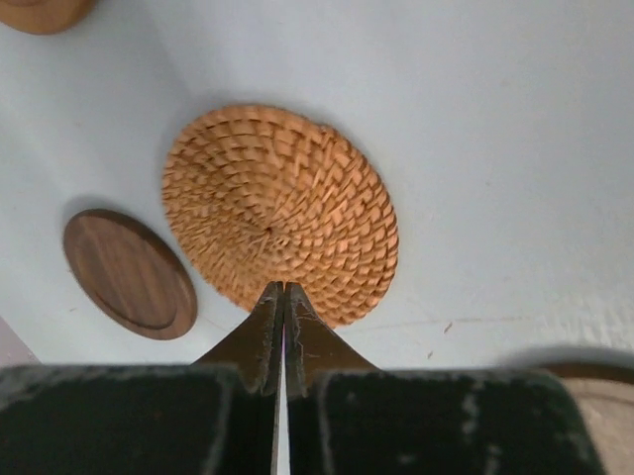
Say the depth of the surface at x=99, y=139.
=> about 19.0 cm
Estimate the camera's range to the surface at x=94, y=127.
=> about 18.8 cm
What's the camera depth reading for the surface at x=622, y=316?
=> about 15.1 cm
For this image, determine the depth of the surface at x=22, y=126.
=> about 20.4 cm
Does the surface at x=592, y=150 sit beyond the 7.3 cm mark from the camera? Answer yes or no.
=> yes
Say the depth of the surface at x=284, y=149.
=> about 15.5 cm
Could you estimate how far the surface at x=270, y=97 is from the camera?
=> about 15.0 cm
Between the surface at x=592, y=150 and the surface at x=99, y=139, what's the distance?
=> about 19.2 cm
